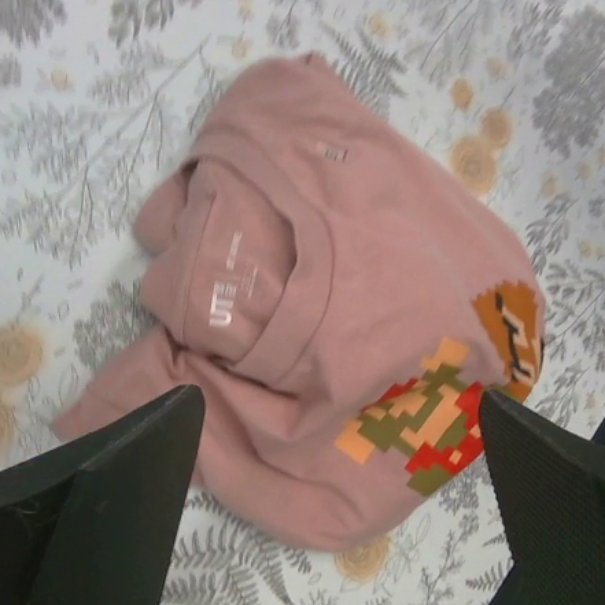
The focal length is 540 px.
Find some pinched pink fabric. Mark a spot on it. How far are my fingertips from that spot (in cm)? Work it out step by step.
Where the fingertips would meet: pixel (336, 399), depth ≈ 14.9 cm
Pinched pink fabric: pixel (342, 298), depth ≈ 27.0 cm
Ahead = object depth - fingertip depth = 27.0 - 14.9 = 12.1 cm
Right of the fingertips ≈ 0.2 cm
Down from the fingertips ≈ -3.6 cm
Straight-line distance = √(ahead² + right² + down²) = √(12.1² + 0.2² + (-3.6)²) = 12.6 cm
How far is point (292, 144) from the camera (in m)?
0.296
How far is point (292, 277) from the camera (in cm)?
26.5
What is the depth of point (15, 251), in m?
0.278
